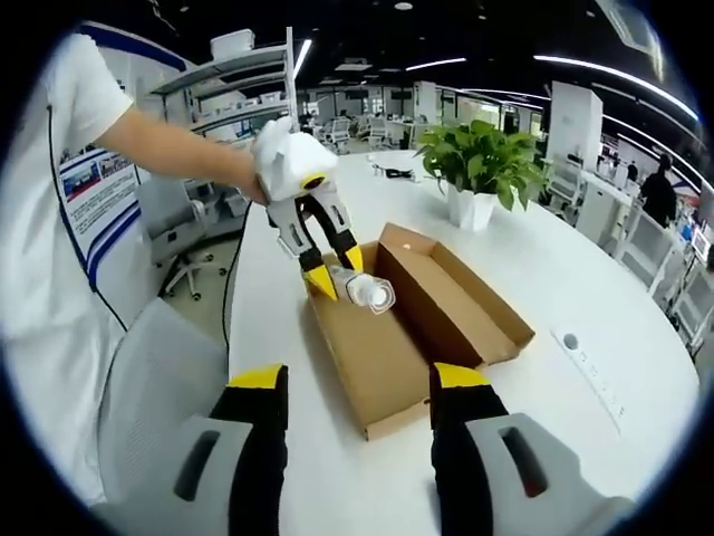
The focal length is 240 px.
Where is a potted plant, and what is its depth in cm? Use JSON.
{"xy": [484, 164], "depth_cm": 49.2}
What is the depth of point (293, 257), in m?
0.251
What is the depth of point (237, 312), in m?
0.431
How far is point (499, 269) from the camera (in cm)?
49.3
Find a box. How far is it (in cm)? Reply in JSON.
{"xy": [447, 317], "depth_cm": 29.5}
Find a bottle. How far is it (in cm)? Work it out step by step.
Location: (363, 289)
Edges: (354, 303), (365, 274)
Apparent size = √((365 - 354)² + (303 - 274)²) = 31 px
Physical size ≈ 3.1 cm
Distance = focal length × physical size / apparent size = 240 × 3.1 / 31 = 24.0 cm
